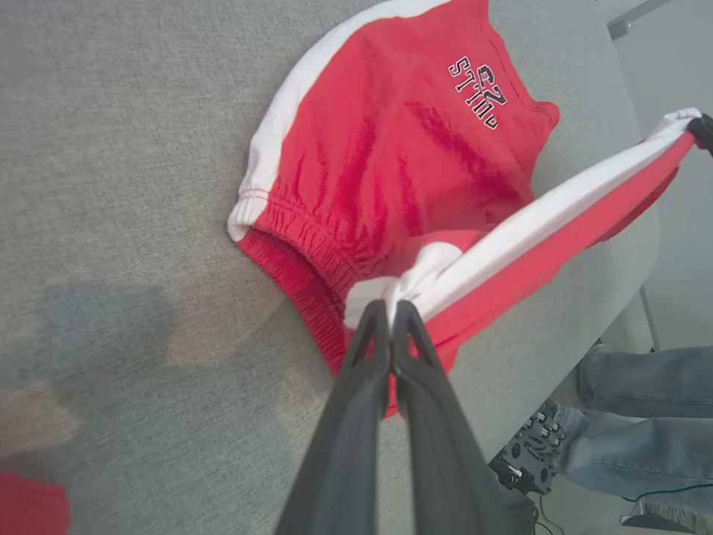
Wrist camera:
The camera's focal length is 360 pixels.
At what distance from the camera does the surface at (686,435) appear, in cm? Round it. 49 cm
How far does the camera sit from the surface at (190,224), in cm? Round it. 17 cm
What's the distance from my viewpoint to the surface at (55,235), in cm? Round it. 14 cm
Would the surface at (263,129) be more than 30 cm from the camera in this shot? no
